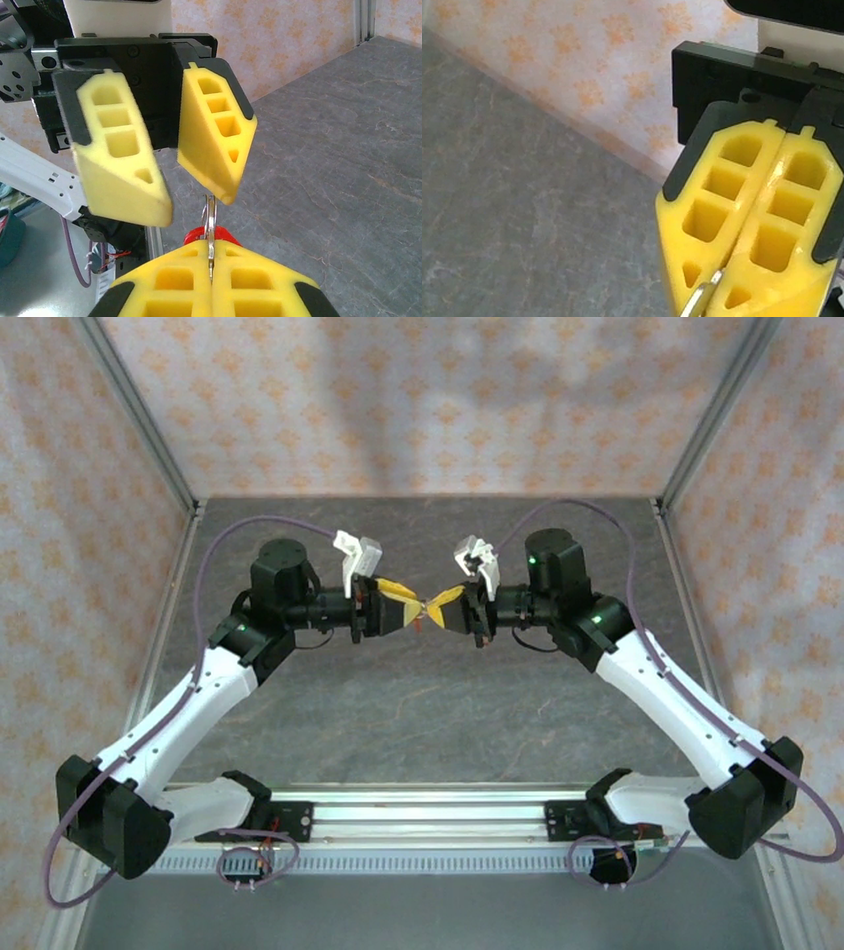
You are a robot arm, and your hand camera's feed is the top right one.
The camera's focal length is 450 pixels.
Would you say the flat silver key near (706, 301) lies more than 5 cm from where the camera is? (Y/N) Y.
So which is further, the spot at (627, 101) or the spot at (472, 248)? spot at (627, 101)
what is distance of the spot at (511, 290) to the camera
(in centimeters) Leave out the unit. 47.0
